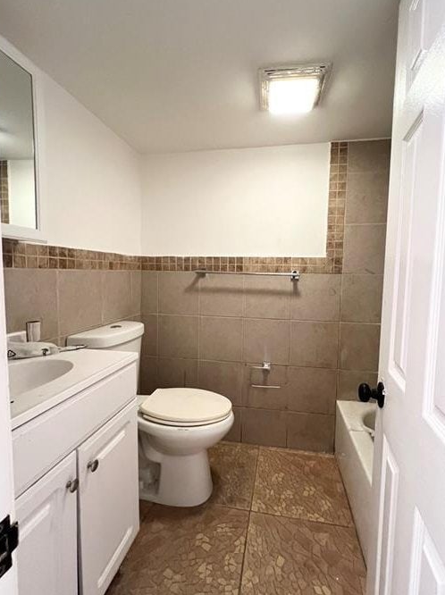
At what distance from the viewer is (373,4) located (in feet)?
2.92

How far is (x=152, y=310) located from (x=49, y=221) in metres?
0.94

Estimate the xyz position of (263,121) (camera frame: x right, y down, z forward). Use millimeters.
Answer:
(223, -949, 1599)

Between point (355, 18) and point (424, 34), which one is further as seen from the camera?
point (355, 18)

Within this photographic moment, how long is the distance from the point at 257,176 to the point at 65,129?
110cm

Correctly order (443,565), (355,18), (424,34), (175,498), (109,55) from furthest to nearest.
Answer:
1. (175,498)
2. (109,55)
3. (355,18)
4. (424,34)
5. (443,565)

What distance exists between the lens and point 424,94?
0.61 metres

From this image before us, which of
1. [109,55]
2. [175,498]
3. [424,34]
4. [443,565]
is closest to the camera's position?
[443,565]

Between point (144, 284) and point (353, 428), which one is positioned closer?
point (353, 428)

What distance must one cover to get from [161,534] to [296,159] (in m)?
2.15

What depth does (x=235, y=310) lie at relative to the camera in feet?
6.63

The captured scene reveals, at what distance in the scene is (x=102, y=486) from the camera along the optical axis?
3.28ft

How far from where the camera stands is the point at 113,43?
1091 millimetres

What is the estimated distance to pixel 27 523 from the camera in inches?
28.1

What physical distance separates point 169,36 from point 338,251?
54.5 inches

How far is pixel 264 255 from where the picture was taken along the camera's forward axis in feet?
6.48

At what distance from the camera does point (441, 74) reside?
521 mm

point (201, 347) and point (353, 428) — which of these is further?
point (201, 347)

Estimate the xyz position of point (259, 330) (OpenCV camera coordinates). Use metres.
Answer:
(0.25, 0.22, 1.99)

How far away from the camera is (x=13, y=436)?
661 mm

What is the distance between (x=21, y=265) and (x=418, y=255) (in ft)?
4.51

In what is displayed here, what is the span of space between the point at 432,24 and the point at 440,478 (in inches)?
34.2

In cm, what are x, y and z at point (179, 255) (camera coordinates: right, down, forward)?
(-30, -29, 210)
